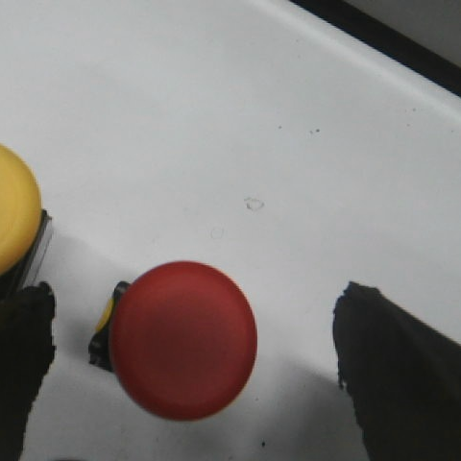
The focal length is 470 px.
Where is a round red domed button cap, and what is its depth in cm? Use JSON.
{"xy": [183, 335], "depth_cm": 12.0}
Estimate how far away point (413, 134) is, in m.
0.252
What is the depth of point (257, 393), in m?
0.194
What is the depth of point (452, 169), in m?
0.252
